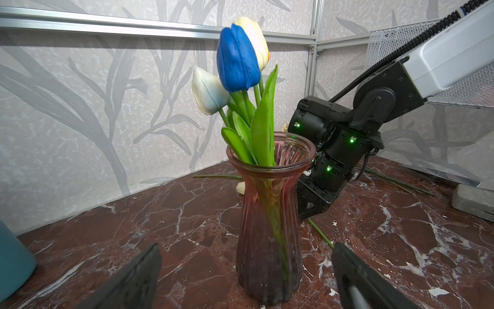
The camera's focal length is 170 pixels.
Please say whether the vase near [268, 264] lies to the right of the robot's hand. Yes.
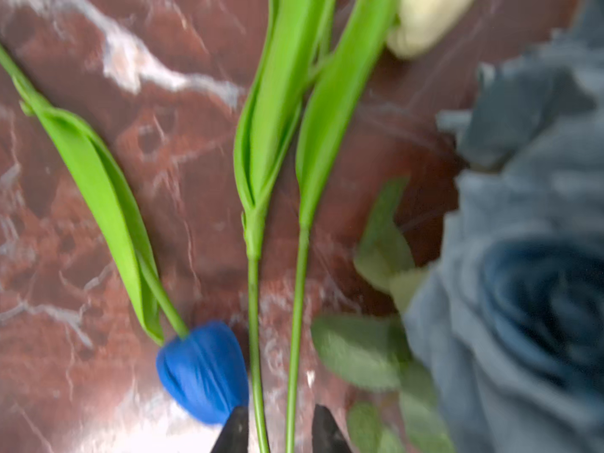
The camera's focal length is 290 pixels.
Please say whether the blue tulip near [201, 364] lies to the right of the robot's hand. No.
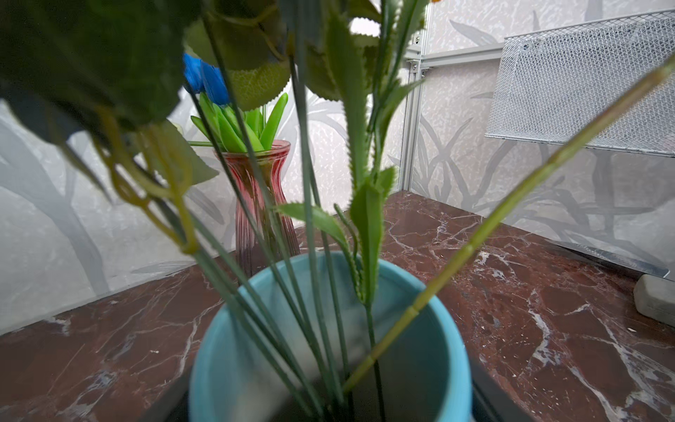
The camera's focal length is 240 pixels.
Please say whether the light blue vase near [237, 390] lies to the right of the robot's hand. No.
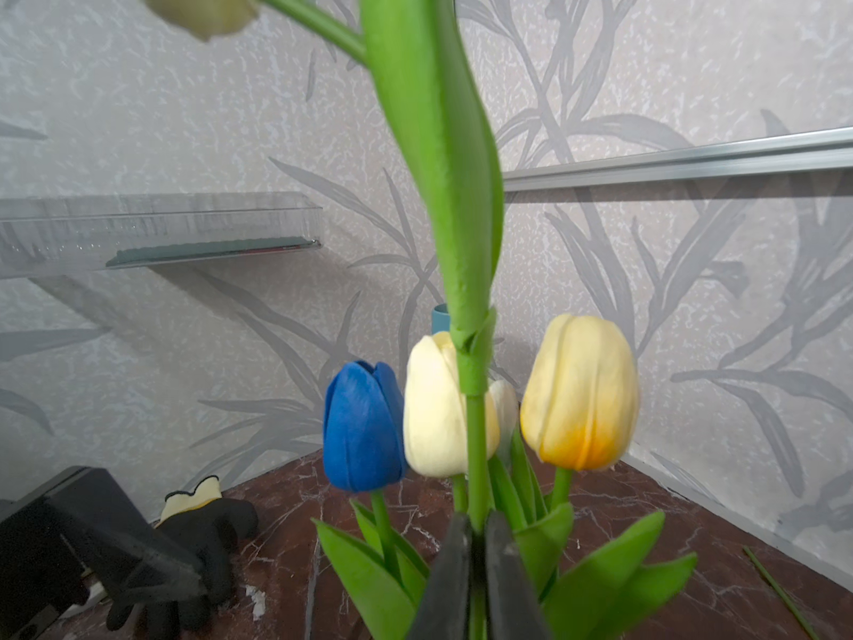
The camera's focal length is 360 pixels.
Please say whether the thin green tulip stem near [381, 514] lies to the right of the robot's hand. No.
